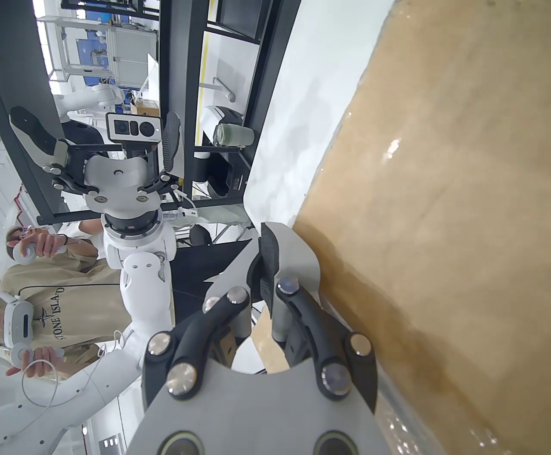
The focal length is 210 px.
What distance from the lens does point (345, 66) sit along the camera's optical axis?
0.802ft

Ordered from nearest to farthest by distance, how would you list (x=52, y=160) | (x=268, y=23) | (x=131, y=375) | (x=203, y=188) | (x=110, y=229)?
(x=52, y=160), (x=110, y=229), (x=131, y=375), (x=268, y=23), (x=203, y=188)

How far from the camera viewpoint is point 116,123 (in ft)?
0.817

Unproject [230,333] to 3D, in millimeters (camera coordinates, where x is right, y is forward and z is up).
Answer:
(-15, 77, -40)

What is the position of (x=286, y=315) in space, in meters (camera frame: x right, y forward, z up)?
(0.006, 0.079, -0.034)

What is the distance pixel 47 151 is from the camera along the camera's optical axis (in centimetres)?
15.6

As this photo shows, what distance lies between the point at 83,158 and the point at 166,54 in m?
0.593

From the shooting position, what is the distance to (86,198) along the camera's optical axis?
0.199 metres

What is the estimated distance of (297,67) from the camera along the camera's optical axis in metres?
0.307

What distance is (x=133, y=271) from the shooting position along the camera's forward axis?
309 mm

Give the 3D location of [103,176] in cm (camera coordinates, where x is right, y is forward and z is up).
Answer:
(-16.5, 19.8, 4.8)

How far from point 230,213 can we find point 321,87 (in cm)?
119.8

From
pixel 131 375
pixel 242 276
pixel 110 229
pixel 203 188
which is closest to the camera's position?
pixel 242 276

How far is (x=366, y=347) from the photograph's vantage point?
0.067m

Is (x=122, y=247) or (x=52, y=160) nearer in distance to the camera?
(x=52, y=160)

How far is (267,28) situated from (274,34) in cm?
2.8

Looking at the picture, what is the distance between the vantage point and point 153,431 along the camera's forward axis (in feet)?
0.150

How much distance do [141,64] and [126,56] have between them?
0.710 feet

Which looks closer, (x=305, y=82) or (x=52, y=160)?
(x=52, y=160)

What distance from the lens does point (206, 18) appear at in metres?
0.341

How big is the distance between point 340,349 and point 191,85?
19.78 inches

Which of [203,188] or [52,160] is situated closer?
[52,160]

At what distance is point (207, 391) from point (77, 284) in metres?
0.952
